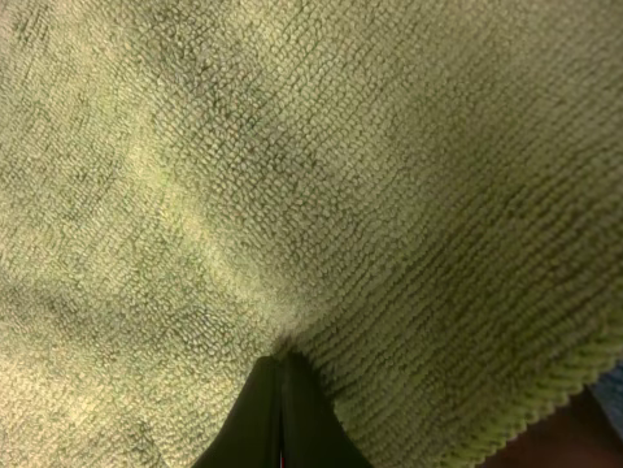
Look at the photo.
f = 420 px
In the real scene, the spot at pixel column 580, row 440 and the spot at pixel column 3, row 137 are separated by 15.5 cm, point to point.
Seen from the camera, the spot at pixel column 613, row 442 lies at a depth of 8.1 cm.
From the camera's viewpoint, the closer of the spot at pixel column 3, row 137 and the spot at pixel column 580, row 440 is the spot at pixel column 580, row 440.
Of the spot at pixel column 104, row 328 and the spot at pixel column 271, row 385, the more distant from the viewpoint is the spot at pixel column 104, row 328.
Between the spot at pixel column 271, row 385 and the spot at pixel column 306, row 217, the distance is 3.4 cm.
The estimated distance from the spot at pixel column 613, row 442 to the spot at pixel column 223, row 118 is 9.8 cm.
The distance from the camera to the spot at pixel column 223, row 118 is 9.1 cm.
